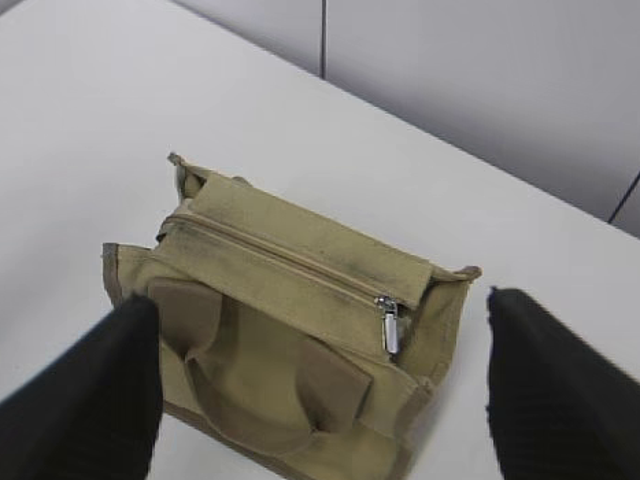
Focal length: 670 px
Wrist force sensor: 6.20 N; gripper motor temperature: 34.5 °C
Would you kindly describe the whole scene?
An olive-tan fabric bag with a zipper and a looped strap lies on a plain white surface. Dark, blurry gripper fingers show at the lower left and lower right. Behind the surface is a plain greyish background with a couple of thin dark lines.
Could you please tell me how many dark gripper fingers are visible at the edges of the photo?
There are two dark gripper fingers visible.
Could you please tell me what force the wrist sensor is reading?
The wrist force sensor is reading 6.20 N.
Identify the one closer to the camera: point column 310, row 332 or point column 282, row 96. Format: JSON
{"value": "point column 310, row 332"}
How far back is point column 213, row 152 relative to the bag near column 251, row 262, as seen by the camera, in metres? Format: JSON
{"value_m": 0.286}
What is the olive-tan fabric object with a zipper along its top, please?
A small zippered bag
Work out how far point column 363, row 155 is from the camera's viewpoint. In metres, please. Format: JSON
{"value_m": 0.739}
